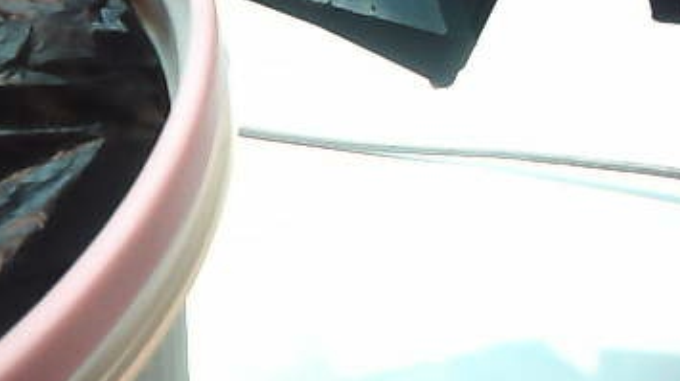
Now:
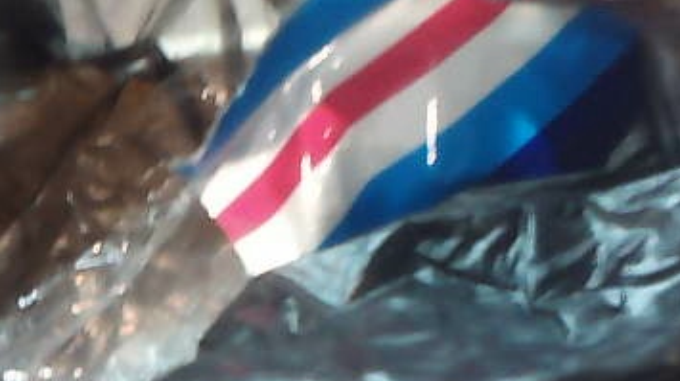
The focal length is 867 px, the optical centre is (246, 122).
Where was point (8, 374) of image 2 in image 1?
out of view
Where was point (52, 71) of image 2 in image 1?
out of view
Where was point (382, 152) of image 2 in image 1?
out of view
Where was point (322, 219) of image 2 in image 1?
out of view
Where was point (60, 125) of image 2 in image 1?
out of view
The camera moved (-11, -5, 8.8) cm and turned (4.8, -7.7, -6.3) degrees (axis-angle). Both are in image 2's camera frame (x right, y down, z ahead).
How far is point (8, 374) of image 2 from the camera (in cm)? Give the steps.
In image 1: out of view, so can't triangulate
Depth ≈ 17.4 cm
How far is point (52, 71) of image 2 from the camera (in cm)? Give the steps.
In image 1: out of view, so can't triangulate
Depth ≈ 20.2 cm
